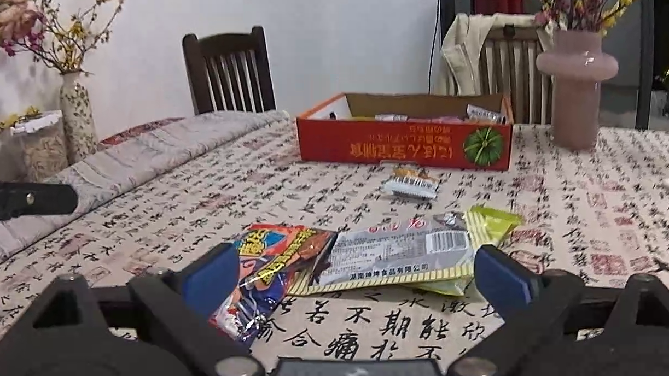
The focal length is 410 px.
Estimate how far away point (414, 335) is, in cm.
26.6
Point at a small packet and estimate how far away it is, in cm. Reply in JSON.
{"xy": [406, 182], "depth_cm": 48.9}
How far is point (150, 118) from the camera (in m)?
1.007
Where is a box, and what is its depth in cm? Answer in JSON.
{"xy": [330, 135], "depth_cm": 61.2}
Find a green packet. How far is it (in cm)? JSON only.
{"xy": [482, 226], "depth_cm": 33.5}
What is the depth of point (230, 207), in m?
0.489
